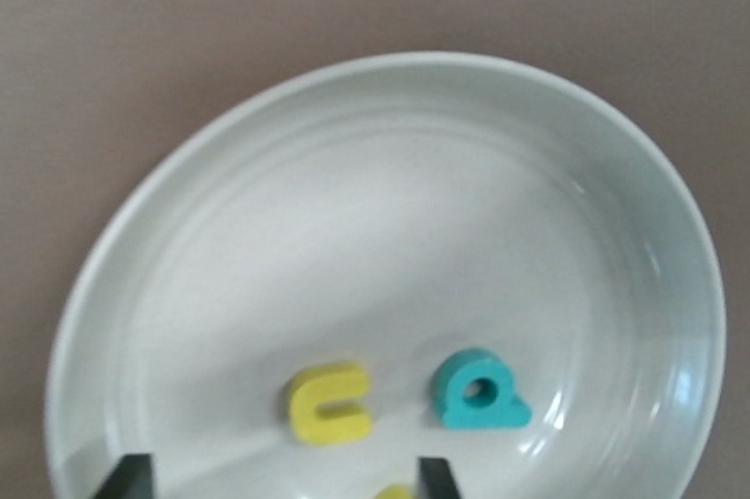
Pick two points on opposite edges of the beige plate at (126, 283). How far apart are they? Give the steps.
Actual span ≈ 19.4 cm
Opposite edges: (49, 473), (704, 229)
Apparent span = √((704 − 49)² + (473 − 229)²) = 699 px
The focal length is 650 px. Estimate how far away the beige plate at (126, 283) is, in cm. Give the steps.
Distance from the camera = focal length × actual span / apparent span = 650 × 19.4 / 699 = 18.0 cm
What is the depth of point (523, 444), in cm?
22.3
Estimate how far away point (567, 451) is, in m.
0.226
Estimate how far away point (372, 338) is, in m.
0.203
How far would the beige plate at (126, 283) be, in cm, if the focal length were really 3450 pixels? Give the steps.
Distance from the camera = focal length × actual span / apparent span = 3450 × 19.4 / 699 = 95.8 cm
